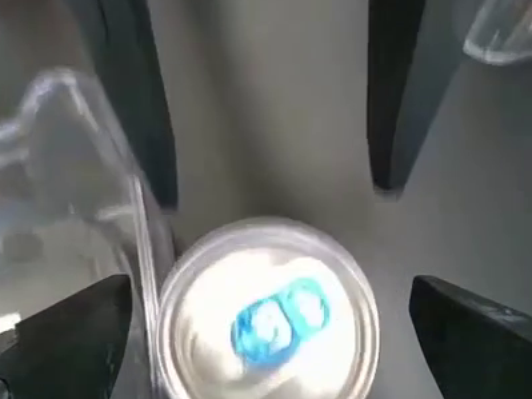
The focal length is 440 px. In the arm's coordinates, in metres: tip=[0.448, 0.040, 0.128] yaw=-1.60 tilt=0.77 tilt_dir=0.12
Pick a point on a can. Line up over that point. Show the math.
Can: at (264, 332)
Where the gripper would land: (271, 295)
Error right in the image ≈ -0.002 m
Error up in the image ≈ -0.010 m
Image right, in the arm's axes = (cos(yaw), sin(yaw)) = (cos(-1.60), sin(-1.60)) = (-0.029, -1.000)
Image up, in the arm's axes = (-sin(yaw), cos(yaw)) = (1.000, -0.029)
Move = error right · image right + error up · image up = -0.002 · (-0.029, -1.000) + (-0.010) · (1.000, -0.029) = (-0.010, 0.002) m
Target = tip + move = (0.448, 0.040) + (-0.010, 0.002) = (0.438, 0.042) m
Distance to move = √((-0.010)² + 0.002²) = 0.010 m
Lined up before moving (within 0.02 m)? 0.010 < 0.02, so yes
